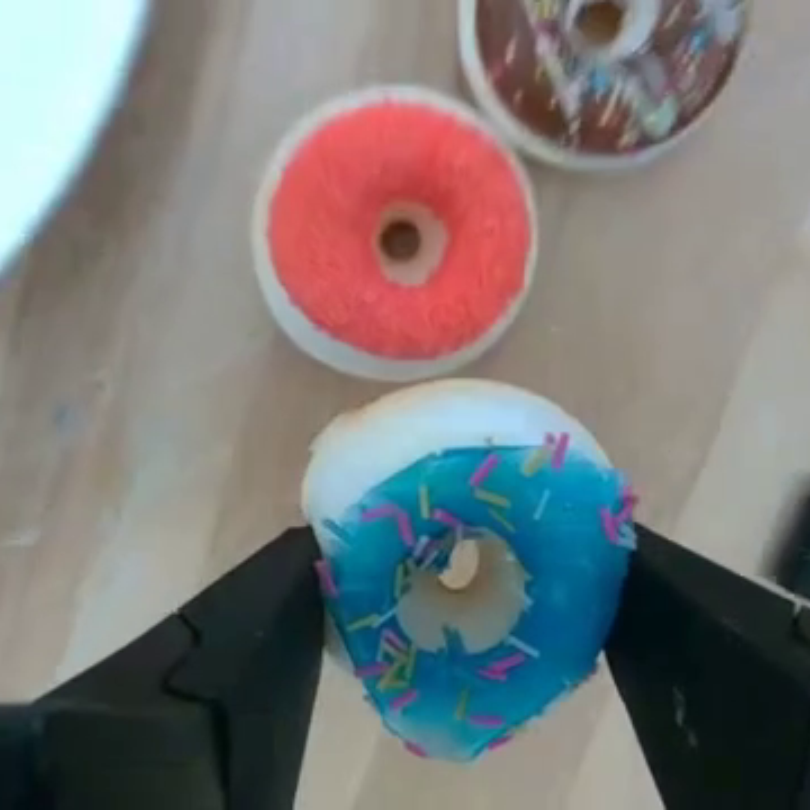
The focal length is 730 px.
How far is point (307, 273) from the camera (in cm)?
11.6
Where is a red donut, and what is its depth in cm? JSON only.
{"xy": [401, 232], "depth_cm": 11.9}
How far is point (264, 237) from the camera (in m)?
0.118
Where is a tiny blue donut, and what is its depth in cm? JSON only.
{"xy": [471, 541], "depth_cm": 9.8}
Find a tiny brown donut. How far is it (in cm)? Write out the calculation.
Position in the image: (606, 57)
Endpoints: (471, 86), (725, 86)
Size in pixels = 725 − 471 = 254 px
Actual size ≈ 4.3 cm
Distance = focal length × actual size / size in pixels = 730 × 4.3 / 254 = 12.4 cm
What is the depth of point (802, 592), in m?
0.154
